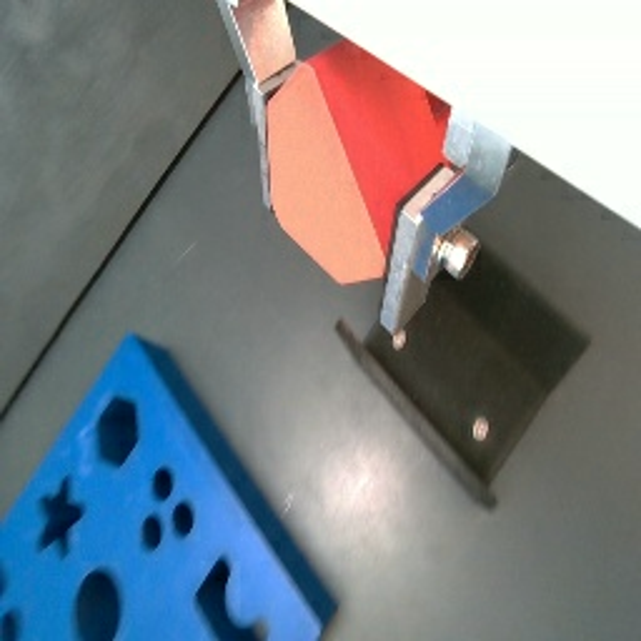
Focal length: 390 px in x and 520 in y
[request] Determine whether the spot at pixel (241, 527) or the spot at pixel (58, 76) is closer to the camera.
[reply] Closer: the spot at pixel (241, 527)
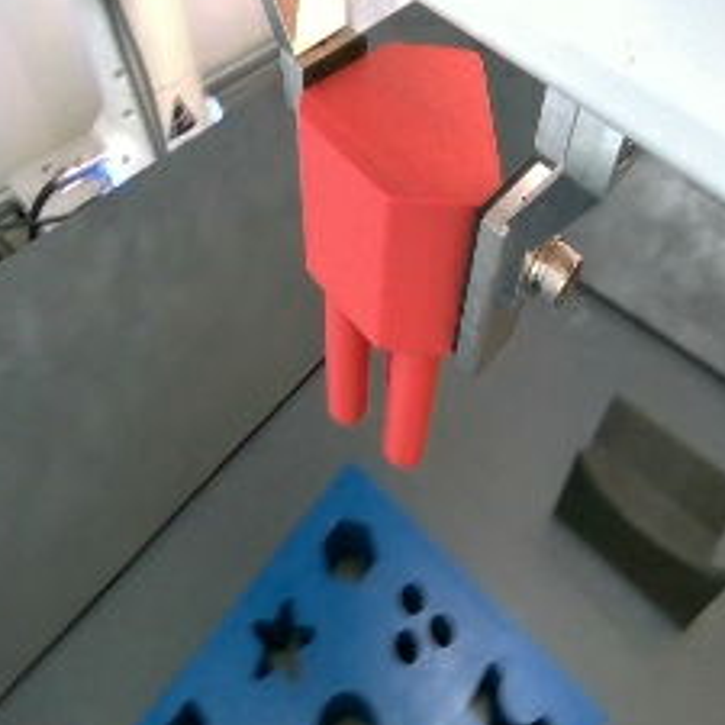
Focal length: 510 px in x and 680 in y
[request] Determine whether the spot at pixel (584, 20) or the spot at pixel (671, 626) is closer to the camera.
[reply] Closer: the spot at pixel (584, 20)
